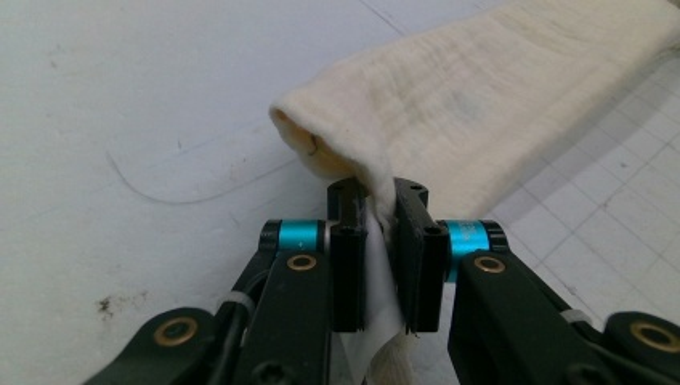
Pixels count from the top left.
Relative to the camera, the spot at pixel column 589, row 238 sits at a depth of 0.125 m.
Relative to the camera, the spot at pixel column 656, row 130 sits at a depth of 0.160 m.
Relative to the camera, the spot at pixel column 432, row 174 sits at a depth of 0.119 m.
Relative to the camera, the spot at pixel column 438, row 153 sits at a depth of 0.127 m.
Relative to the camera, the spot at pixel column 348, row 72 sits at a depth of 0.135 m.
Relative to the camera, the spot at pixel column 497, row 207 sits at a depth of 0.116 m.
